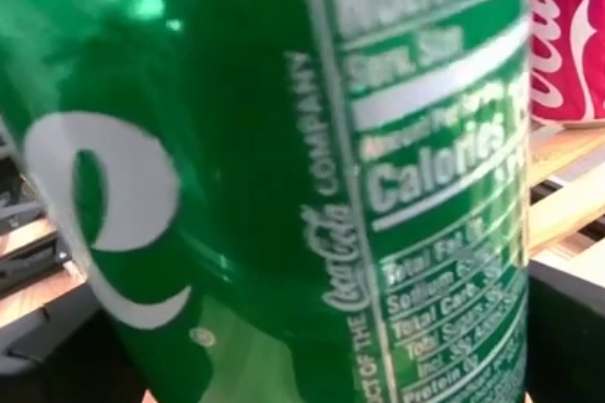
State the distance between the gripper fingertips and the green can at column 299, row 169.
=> ~6 cm.
